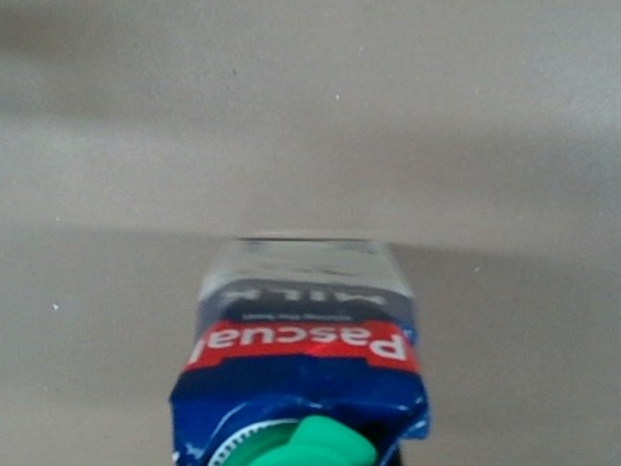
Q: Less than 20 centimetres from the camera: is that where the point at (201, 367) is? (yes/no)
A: Yes.
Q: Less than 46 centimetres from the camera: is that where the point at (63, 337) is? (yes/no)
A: Yes.
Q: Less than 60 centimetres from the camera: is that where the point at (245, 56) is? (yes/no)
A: Yes.
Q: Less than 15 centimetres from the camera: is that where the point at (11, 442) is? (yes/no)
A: No.
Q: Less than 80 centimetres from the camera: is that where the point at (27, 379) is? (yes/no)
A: Yes.
